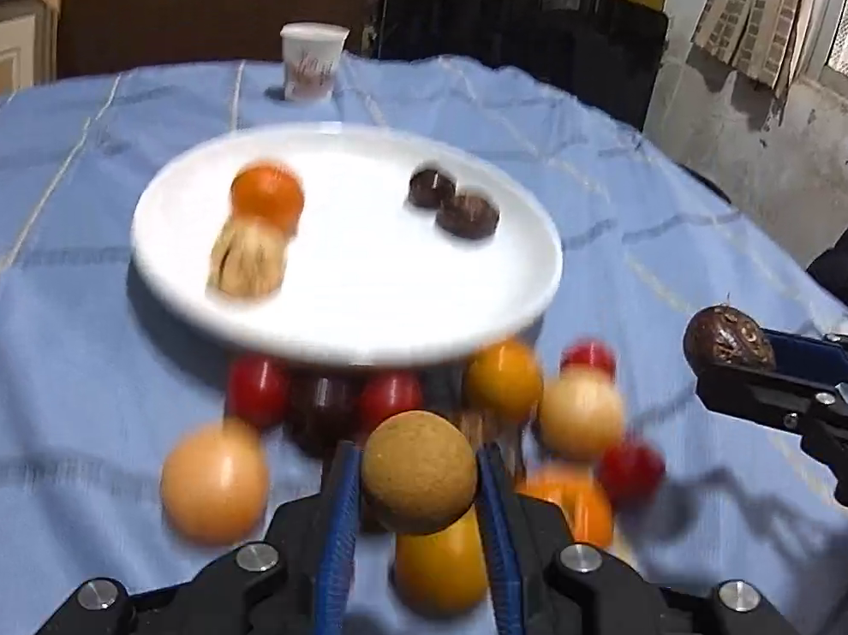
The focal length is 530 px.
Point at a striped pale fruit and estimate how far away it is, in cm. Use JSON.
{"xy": [247, 271], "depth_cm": 25.1}
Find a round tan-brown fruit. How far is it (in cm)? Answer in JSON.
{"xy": [416, 471], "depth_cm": 10.7}
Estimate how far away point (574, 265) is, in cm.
36.5
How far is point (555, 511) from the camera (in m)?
0.091
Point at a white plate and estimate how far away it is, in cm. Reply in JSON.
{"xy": [356, 327], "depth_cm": 26.9}
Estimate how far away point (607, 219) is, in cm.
40.5
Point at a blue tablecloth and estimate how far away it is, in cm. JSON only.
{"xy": [22, 364], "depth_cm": 20.5}
